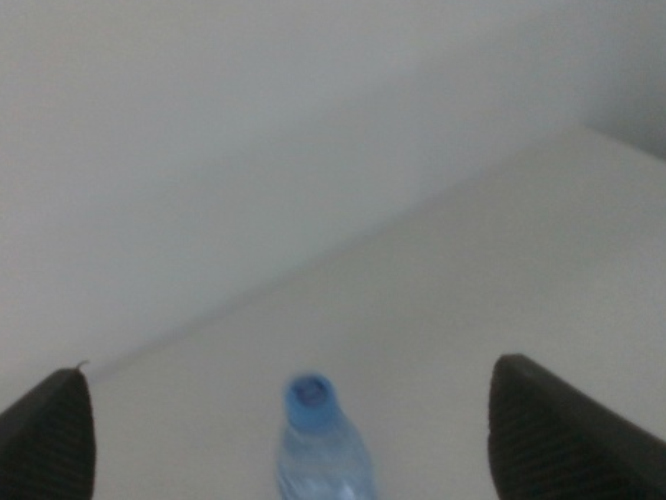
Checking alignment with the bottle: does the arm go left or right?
Right
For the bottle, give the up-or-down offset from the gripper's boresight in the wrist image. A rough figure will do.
20 cm down
